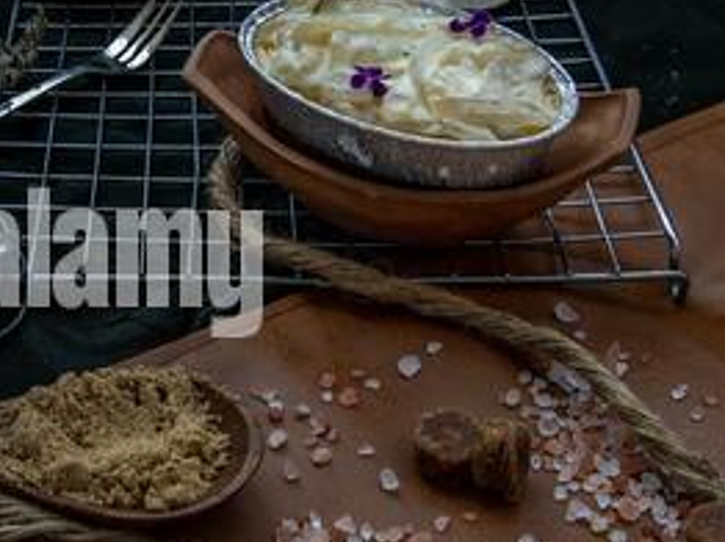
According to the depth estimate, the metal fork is 93 centimetres from the camera.
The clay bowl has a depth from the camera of 79 centimetres.
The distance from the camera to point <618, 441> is 76 centimetres.
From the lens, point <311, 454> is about 76 centimetres away.
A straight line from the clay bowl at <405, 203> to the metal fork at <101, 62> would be 18 centimetres long.
